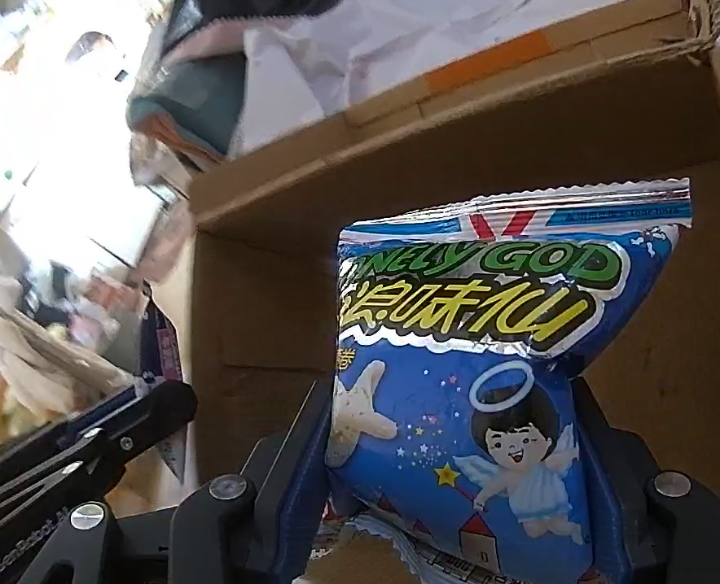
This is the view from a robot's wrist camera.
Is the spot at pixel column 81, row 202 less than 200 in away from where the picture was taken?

Yes

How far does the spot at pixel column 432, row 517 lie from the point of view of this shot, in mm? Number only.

92

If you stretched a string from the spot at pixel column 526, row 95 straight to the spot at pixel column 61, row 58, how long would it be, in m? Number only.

3.168

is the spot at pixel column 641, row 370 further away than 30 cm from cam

No

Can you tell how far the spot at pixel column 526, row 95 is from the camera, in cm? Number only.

14.9

